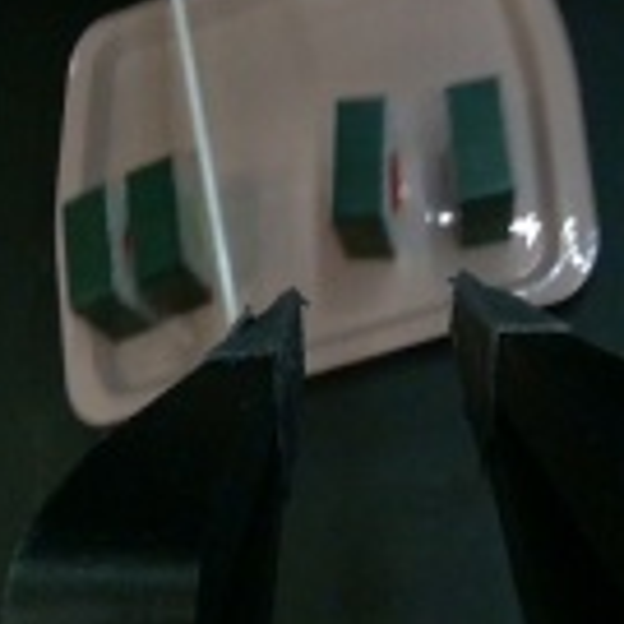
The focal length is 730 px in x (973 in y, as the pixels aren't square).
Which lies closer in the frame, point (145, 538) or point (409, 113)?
point (145, 538)

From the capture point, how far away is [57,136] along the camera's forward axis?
0.37 m

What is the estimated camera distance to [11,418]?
0.33 meters

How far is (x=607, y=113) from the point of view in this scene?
0.29m

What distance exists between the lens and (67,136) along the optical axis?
13.98 inches

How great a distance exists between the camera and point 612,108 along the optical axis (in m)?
0.29

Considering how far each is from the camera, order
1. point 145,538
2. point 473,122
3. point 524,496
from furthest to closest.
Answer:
point 473,122 → point 524,496 → point 145,538

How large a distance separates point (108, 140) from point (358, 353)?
0.512 ft

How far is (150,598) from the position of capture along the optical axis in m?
0.07

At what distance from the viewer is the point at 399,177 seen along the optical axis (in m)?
0.30

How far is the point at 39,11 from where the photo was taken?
0.40 metres

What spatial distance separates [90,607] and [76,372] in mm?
258

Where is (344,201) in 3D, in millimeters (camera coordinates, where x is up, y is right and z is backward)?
(32, 13, -276)

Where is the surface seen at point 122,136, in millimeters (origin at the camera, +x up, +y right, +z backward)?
(65, -93, -356)

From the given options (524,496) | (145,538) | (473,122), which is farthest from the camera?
(473,122)

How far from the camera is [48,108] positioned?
380 millimetres

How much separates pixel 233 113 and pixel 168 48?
53 millimetres

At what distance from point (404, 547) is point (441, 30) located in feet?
0.55

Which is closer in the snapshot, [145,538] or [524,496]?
[145,538]

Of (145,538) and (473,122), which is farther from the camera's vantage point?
(473,122)

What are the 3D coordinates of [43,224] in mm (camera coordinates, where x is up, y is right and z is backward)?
(33, -131, -359)

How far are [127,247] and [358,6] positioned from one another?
13.4cm
